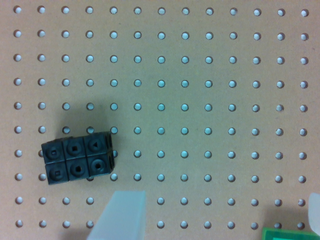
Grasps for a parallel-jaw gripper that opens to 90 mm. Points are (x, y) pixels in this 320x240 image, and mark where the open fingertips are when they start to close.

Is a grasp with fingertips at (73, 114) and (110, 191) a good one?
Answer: Yes

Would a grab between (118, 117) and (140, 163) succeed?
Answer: No

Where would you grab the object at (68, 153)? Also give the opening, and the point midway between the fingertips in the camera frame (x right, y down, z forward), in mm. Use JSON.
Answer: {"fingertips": [[77, 124], [88, 183]], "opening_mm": 62, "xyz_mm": [-80, 36, 318]}

